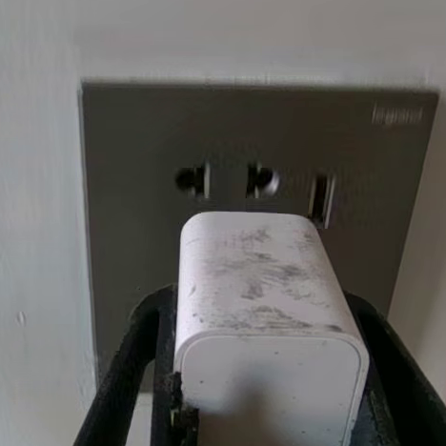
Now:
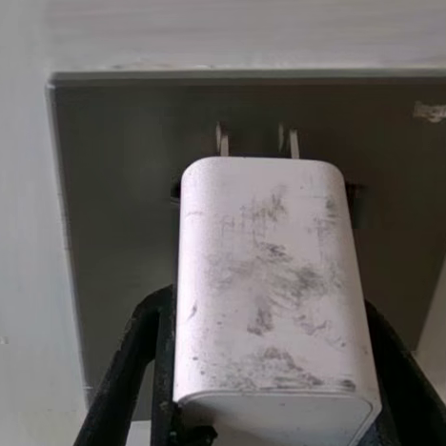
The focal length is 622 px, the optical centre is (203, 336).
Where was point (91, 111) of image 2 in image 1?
[112, 113]
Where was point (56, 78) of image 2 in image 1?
[84, 85]
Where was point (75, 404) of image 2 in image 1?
[83, 380]
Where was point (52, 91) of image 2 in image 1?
[81, 96]
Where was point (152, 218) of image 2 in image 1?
[158, 204]
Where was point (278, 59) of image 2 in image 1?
[262, 76]
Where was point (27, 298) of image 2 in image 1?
[45, 279]
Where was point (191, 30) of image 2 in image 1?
[193, 52]
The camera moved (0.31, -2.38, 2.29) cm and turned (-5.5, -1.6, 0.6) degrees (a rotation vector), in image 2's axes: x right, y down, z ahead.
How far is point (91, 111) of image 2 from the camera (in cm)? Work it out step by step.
Match in image 1: (112, 113)
Lens distortion: small
Corrected for the turn = (112, 113) rotated by (5.5, 1.6, -0.6) degrees = (124, 45)
Shift in y = 45 - 111 = -66 px
Pixels from centre = 45 - 336 = -291 px
Depth = (focal length · move down - pixels from centre · move ahead) / shift = (622 · (-2.38) - (-291) · 2.29) / (-66) = (-1480.36 - (-666.39)) / (-66) = -813.97 / (-66) = 12.3 cm
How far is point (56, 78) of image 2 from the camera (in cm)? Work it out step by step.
Match in image 1: (84, 85)
Lens distortion: small
Corrected for the turn = (84, 85) rotated by (5.5, 1.6, -0.6) degrees = (94, 15)
Shift in y = 15 - 78 = -63 px
Pixels from centre = 15 - 336 = -321 px
Depth = (focal length · move down - pixels from centre · move ahead) / shift = (622 · (-2.38) - (-321) · 2.29) / (-63) = (-1480.36 - (-735.09)) / (-63) = -745.27 / (-63) = 11.8 cm
